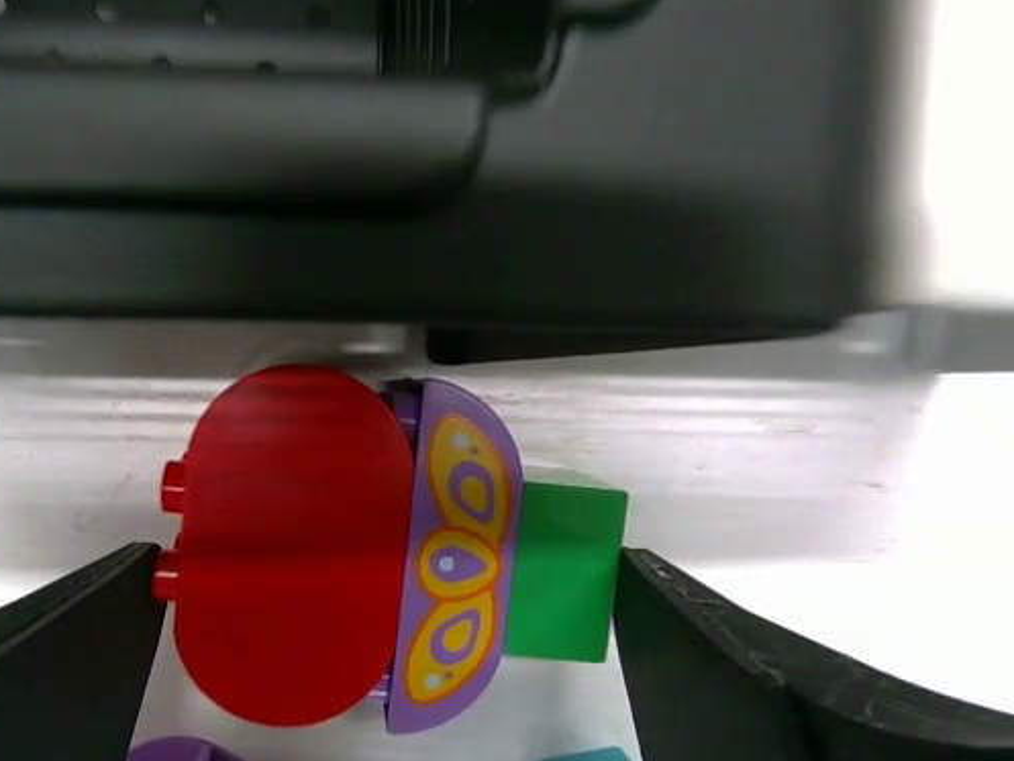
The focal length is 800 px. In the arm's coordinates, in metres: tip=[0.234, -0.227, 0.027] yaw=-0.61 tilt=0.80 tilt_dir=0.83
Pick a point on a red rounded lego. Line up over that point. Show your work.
Red rounded lego: at (296, 551)
Going straight down, the gripper lands at: (384, 564)
Offset right in the image ≈ -0.016 m
Offset up in the image ≈ 0.005 m
Image right, in the arm's axes = (cos(yaw), sin(yaw)) = (cos(-0.61), sin(-0.61)) = (0.820, -0.573)
Image up, in the arm's axes = (-sin(yaw), cos(yaw)) = (0.573, 0.820)
Move = offset right * image right + offset up * image up = -0.016 * (0.820, -0.573) + 0.005 * (0.573, 0.820) = (-0.010, 0.013) m
Target = tip + move = (0.234, -0.227) + (-0.010, 0.013) = (0.224, -0.214) m
Distance to move = sqrt((-0.010)^2 + 0.013^2) = 0.016 m
Lined up before the move (within 0.02 m)? 0.016 < 0.02, so yes
